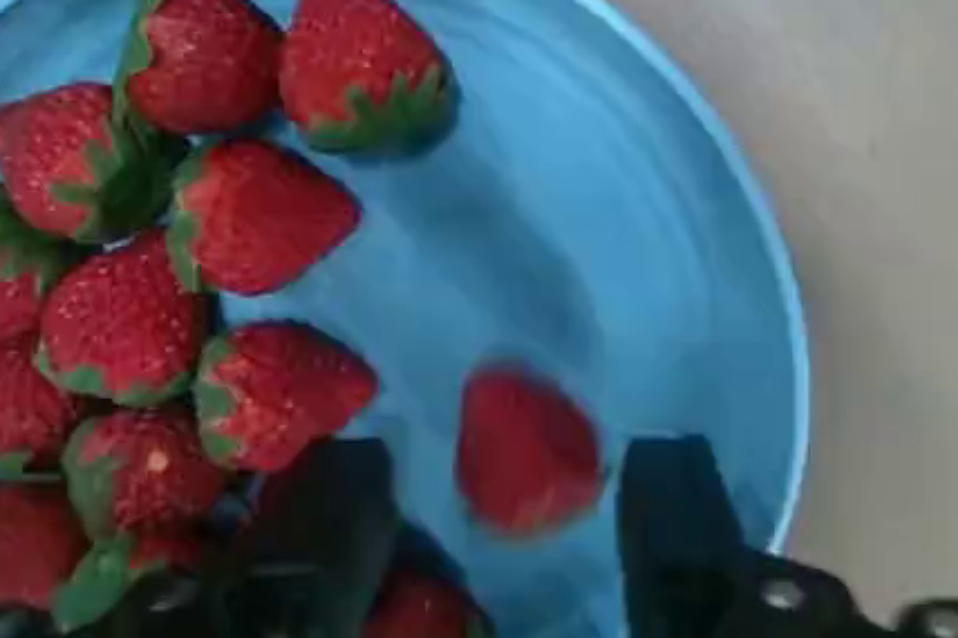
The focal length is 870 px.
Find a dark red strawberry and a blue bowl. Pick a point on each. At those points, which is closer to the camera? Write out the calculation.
Dark red strawberry: pixel (368, 81), depth ≈ 15.5 cm
Blue bowl: pixel (587, 231), depth ≈ 18.5 cm
Compare the depths: 15.5 < 18.5
Closer to the camera: dark red strawberry
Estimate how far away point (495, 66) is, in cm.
17.7
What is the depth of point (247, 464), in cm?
17.1
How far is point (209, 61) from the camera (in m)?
0.157
